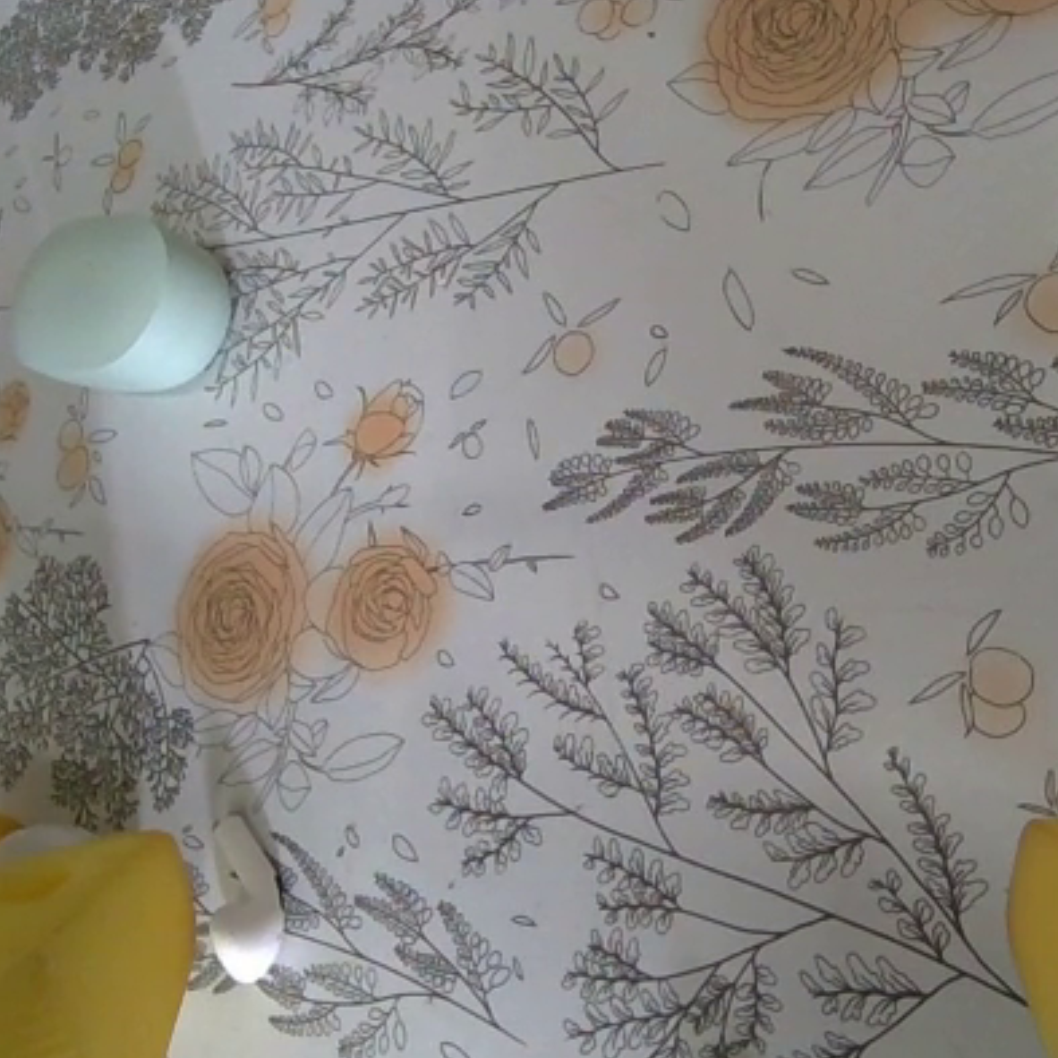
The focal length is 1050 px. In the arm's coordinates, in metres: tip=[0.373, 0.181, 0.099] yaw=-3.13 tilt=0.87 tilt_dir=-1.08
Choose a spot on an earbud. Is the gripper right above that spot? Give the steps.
Earbud: at (240, 898)
Where the gripper would land: (855, 848)
Offset right in the image ≈ -0.126 m
Offset up in the image ≈ -0.010 m
Image right, in the arm's axes = (cos(yaw), sin(yaw)) = (cos(-3.13), sin(-3.13)) = (-1.000, -0.012)
Image up, in the arm's axes = (-sin(yaw), cos(yaw)) = (0.012, -1.000)
Move = offset right × image right + offset up × image up = -0.126 × (-1.000, -0.012) + (-0.010) × (0.012, -1.000) = (0.126, 0.012) m
Goal = tip + move = (0.373, 0.181) + (0.126, 0.012) = (0.499, 0.193) m
Distance to move = √(0.126² + 0.012²) = 0.127 m
Lined up (within 0.02 m)? 0.127 ≥ 0.02, so no
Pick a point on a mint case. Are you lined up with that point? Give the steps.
Mint case: at (122, 299)
Where the gripper would land: (855, 848)
Offset right in the image ≈ -0.152 m
Offset up in the image ≈ 0.121 m
Image right, in the arm's axes = (cos(yaw), sin(yaw)) = (cos(-3.13), sin(-3.13)) = (-1.000, -0.012)
Image up, in the arm's axes = (-sin(yaw), cos(yaw)) = (0.012, -1.000)
Move = offset right × image right + offset up × image up = -0.152 × (-1.000, -0.012) + 0.121 × (0.012, -1.000) = (0.153, -0.119) m
Goal = tip + move = (0.373, 0.181) + (0.153, -0.119) = (0.526, 0.062) m
Distance to move = √(0.153² + (-0.119)²) = 0.194 m
Lined up (within 0.02 m)? 0.194 ≥ 0.02, so no
